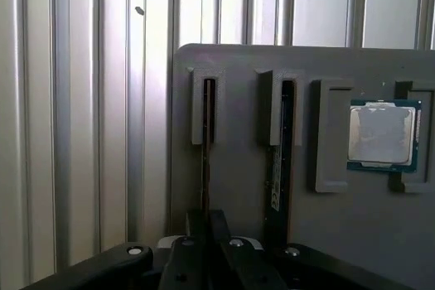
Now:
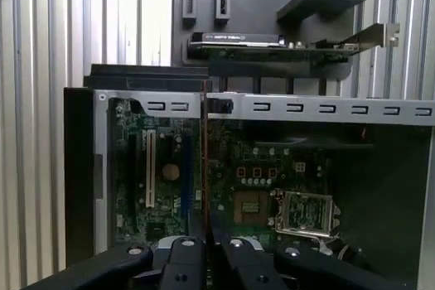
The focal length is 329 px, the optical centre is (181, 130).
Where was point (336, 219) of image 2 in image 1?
out of view
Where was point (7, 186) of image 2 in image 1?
out of view
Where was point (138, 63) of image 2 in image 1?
out of view
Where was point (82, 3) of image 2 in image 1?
out of view
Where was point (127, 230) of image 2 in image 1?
out of view
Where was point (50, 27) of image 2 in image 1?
out of view
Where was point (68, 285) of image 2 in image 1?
on the gripper
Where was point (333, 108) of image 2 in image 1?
out of view
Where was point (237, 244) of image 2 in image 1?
on the gripper
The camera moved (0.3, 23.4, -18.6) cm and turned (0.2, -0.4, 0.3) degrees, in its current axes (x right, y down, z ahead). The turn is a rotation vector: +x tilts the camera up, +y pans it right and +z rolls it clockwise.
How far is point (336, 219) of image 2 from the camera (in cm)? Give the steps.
In image 1: out of view, so can't triangulate
Estimated depth: about 36.0 cm
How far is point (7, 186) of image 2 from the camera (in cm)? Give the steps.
In image 1: out of view, so can't triangulate
Estimated depth: about 38.7 cm
